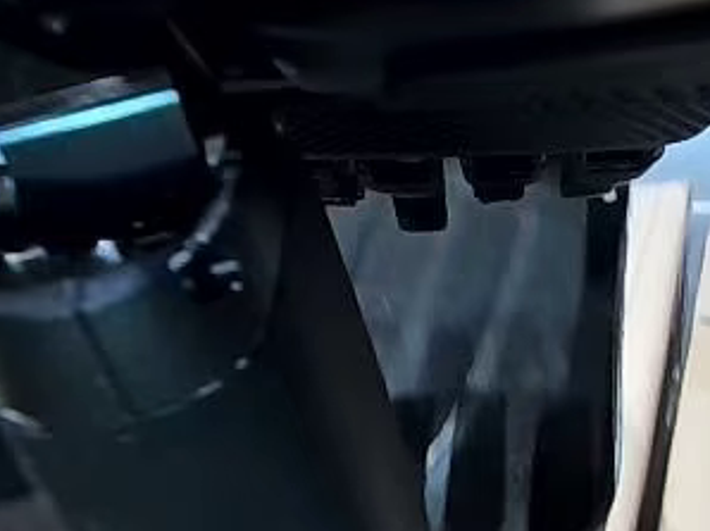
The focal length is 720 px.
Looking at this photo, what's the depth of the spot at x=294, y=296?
Approximately 7.1 cm.
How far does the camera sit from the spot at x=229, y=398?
Maybe 6.9 cm.
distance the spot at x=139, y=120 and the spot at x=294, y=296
That's roughly 2.0 cm.
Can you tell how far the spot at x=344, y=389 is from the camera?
Somewhere near 7.5 cm.
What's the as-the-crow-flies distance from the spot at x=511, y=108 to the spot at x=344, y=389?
That's roughly 3.3 cm.
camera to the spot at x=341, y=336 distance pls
Close to 7.6 cm.
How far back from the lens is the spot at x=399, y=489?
About 8.0 cm from the camera.
